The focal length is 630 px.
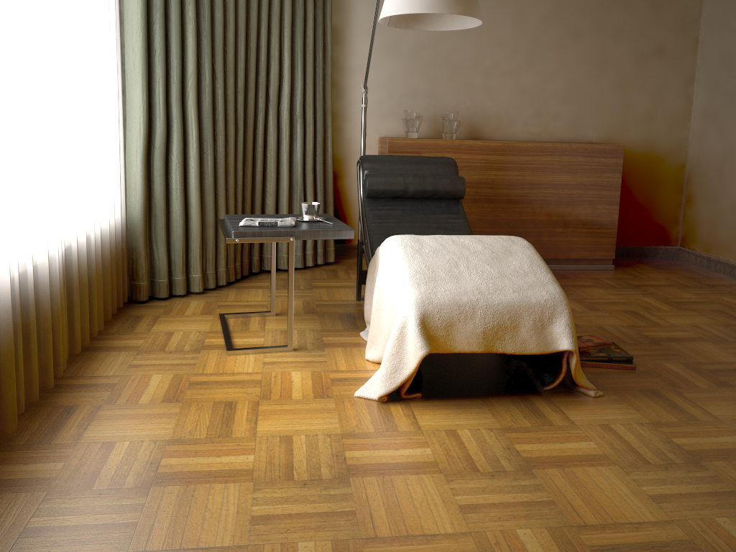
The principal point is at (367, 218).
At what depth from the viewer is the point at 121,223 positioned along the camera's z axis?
317 cm

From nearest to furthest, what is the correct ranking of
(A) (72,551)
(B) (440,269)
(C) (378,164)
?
(A) (72,551)
(B) (440,269)
(C) (378,164)

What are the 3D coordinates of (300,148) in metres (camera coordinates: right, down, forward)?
(-0.44, -0.46, 4.14)

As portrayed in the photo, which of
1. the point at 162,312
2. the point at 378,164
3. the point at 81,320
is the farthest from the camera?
the point at 378,164

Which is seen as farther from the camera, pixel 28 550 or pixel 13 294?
pixel 13 294

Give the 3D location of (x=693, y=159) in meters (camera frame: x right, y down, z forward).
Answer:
(2.52, -0.46, 4.91)

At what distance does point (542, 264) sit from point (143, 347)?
169 cm

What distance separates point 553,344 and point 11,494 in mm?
1693

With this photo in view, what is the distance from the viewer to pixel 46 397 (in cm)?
218

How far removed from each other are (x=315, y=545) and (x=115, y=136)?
7.27ft

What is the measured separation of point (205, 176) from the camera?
11.6 ft

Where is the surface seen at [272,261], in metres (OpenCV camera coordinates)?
(-0.47, 0.21, 3.16)

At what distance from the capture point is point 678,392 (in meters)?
2.39

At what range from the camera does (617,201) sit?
14.7ft

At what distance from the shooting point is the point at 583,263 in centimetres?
454

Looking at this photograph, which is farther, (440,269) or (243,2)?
(243,2)

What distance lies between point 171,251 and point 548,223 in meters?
2.54

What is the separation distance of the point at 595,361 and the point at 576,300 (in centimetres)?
109

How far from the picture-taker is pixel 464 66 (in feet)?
15.2

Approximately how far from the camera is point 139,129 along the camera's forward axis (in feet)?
10.5

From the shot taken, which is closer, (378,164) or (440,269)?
(440,269)

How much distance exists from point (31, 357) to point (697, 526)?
6.46ft

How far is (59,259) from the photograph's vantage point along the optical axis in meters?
2.27
